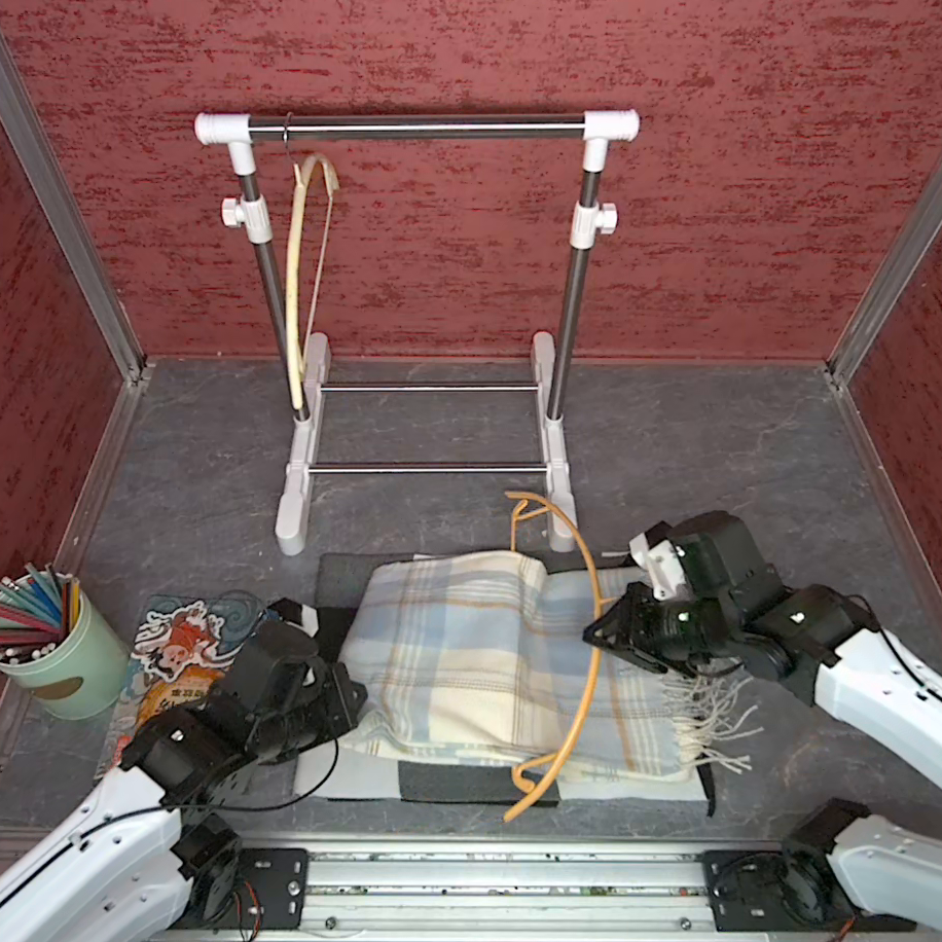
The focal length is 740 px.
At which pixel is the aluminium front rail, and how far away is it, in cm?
(369, 895), 76.8 cm
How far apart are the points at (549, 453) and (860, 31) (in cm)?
63.3
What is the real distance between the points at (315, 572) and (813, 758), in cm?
63.6
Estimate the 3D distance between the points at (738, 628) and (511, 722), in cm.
28.4
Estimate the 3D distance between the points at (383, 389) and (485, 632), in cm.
46.1
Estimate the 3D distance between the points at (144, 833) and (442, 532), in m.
0.561
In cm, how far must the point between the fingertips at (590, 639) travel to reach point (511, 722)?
12.1
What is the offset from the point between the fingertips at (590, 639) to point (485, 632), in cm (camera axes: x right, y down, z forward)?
-10.9, 1.3, 7.3
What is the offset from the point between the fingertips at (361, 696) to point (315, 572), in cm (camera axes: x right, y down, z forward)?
-8.1, -10.7, 16.0
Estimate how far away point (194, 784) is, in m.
0.559
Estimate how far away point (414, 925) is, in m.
0.744
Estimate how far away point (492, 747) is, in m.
0.765
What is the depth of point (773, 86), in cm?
91.1
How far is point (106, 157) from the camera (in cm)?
98.3
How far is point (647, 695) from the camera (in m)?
0.856
